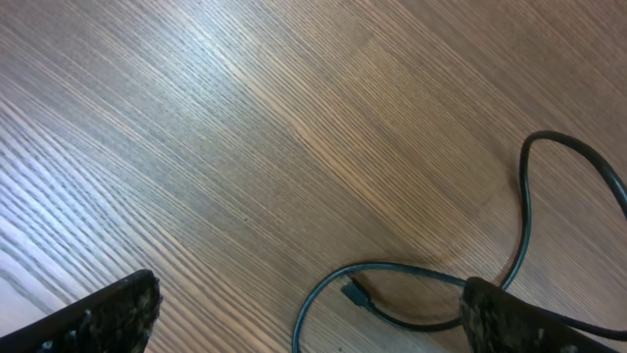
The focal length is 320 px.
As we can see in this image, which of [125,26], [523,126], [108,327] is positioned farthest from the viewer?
[523,126]

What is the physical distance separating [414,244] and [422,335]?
0.081m

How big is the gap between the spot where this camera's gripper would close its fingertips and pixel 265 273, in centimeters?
17.1

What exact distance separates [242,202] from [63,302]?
161mm

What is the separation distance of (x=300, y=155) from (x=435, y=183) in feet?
0.371

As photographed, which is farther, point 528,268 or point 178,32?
point 528,268

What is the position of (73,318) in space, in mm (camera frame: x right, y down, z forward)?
(-48, 28, 63)

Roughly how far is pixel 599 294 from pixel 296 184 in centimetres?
28.6

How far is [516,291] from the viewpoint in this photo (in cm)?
27.3

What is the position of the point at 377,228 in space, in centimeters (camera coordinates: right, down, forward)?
(5.2, 4.2, 25.9)

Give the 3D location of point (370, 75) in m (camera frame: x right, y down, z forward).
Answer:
(0.045, -0.080, 0.249)

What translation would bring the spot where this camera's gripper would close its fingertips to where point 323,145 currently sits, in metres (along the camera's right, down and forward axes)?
(0.009, -0.059, 0.155)

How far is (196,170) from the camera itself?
245 millimetres

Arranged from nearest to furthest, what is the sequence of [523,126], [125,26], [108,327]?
[108,327]
[125,26]
[523,126]

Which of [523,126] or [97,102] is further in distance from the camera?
[523,126]

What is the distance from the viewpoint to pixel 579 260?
0.903ft

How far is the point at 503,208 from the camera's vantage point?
26.6 cm

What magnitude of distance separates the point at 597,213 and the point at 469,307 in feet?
0.890

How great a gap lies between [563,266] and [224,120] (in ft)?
1.027

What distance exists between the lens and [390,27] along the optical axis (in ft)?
0.811

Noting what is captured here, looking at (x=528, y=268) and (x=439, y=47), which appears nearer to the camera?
(x=439, y=47)

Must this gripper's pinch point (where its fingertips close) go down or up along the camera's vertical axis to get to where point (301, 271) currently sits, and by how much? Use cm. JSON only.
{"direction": "down", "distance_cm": 4.2}

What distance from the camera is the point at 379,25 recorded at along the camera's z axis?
247mm

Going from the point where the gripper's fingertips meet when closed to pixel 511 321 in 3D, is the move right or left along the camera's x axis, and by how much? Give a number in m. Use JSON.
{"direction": "right", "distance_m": 0.047}

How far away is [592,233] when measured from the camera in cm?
27.4

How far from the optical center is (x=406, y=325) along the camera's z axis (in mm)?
267

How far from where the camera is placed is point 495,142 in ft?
0.856
